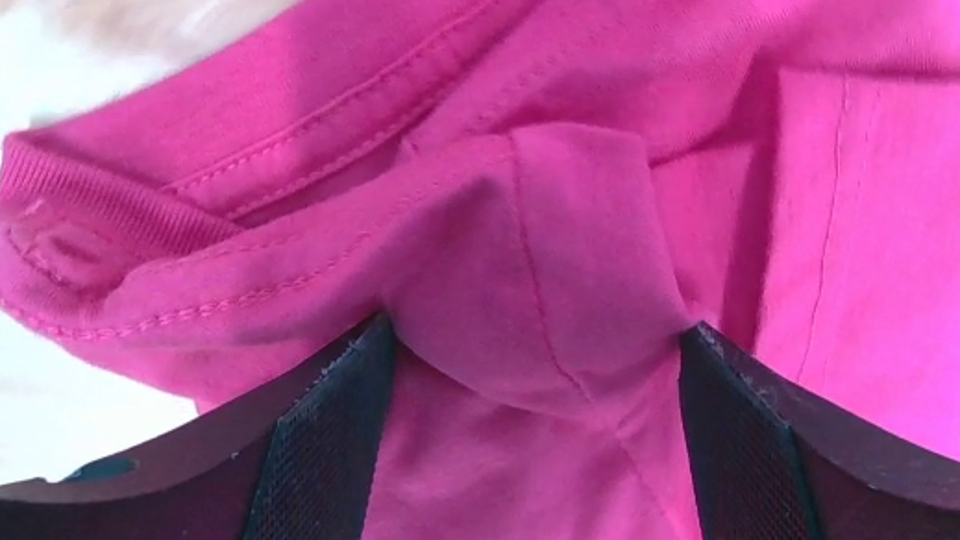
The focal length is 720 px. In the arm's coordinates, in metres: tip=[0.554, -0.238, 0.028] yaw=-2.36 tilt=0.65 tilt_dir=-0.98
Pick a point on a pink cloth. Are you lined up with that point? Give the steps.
Pink cloth: at (668, 82)
Spot straight below the gripper: (534, 335)
Offset right in the image ≈ 0.027 m
Offset up in the image ≈ 0.051 m
Image right, in the arm's axes = (cos(yaw), sin(yaw)) = (cos(-2.36), sin(-2.36)) = (-0.710, -0.704)
Image up, in the arm's axes = (-sin(yaw), cos(yaw)) = (0.704, -0.710)
Move = offset right × image right + offset up × image up = 0.027 × (-0.710, -0.704) + 0.051 × (0.704, -0.710) = (0.017, -0.055) m
New position = tip + move = (0.554, -0.238) + (0.017, -0.055) = (0.571, -0.293) m
Distance to move = √(0.017² + (-0.055)²) = 0.058 m
Lined up (within 0.02 m)? 0.058 ≥ 0.02, so no
